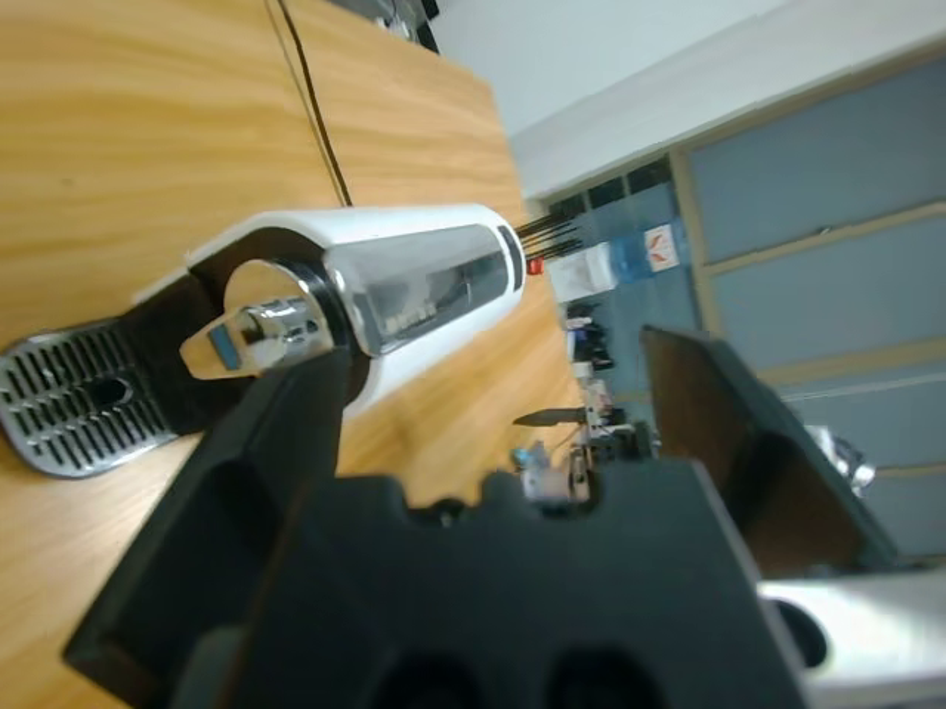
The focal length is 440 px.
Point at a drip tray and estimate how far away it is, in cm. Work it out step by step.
Pixel: (80, 412)
Edges: (41, 334), (108, 469)
Size in the image = √((108 - 41)² + (469 - 334)²) = 151 px
Real size ≈ 8.3 cm
Depth = focal length × real size / size in the image = 440 × 8.3 / 151 = 24.2 cm
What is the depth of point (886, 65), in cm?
147.1
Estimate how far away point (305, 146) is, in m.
0.461
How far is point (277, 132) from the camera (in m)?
0.432
